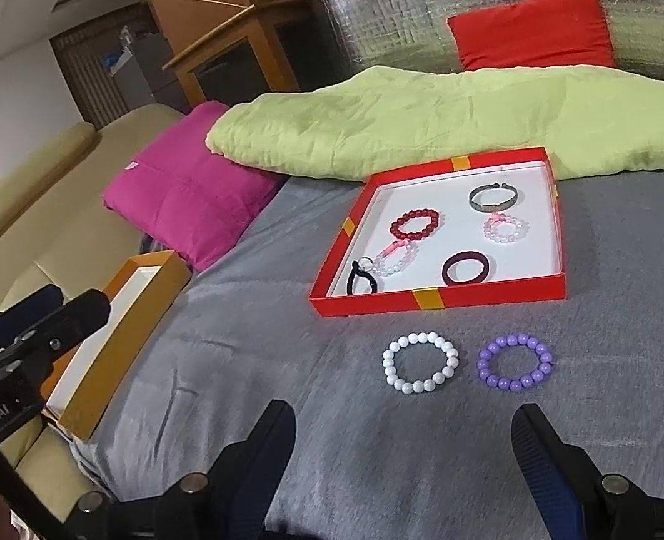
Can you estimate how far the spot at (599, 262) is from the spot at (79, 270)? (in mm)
About 927 millimetres.
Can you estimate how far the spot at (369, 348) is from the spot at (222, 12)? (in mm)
About 1078 millimetres.
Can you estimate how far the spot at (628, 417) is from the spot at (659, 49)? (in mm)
About 991 millimetres.
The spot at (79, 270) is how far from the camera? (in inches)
Its depth is about 29 inches.
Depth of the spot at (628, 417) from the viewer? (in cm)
Maybe 19 centimetres.
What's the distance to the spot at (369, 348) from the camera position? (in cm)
36 centimetres or so.
